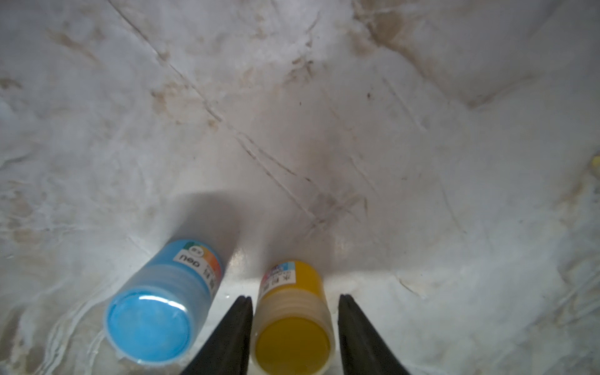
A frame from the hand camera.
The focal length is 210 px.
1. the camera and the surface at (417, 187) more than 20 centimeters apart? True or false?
False.
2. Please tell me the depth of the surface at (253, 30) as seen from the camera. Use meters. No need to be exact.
The depth is 0.09 meters.
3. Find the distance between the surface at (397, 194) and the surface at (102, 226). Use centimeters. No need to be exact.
~15 centimeters
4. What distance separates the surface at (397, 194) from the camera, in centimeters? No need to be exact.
Its depth is about 10 centimeters.
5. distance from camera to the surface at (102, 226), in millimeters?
102 millimeters from the camera.
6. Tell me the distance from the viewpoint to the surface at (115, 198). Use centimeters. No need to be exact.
The depth is 10 centimeters.
